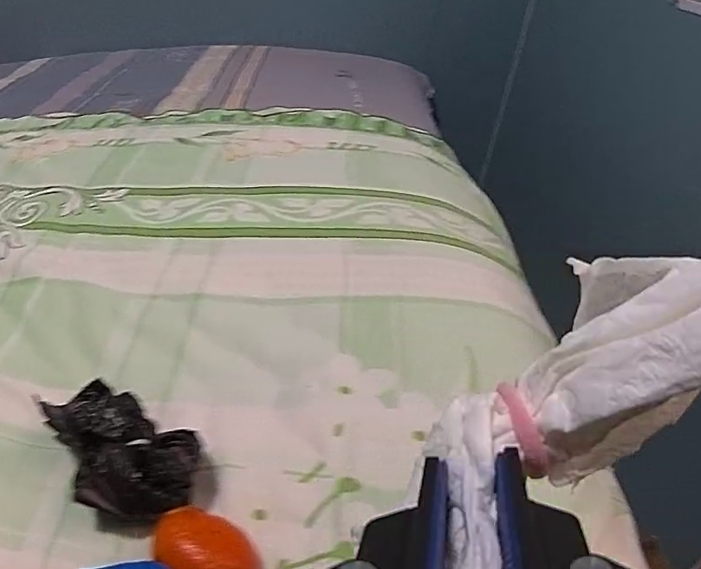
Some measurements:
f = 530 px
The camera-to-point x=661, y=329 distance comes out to 10 centimeters.
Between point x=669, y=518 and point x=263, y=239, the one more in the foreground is point x=263, y=239.
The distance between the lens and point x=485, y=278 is 49 centimeters.
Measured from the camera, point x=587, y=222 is 107 centimeters away.
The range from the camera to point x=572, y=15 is 120 centimeters.
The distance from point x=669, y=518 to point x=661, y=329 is 80 centimeters.
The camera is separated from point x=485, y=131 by 174 centimeters.
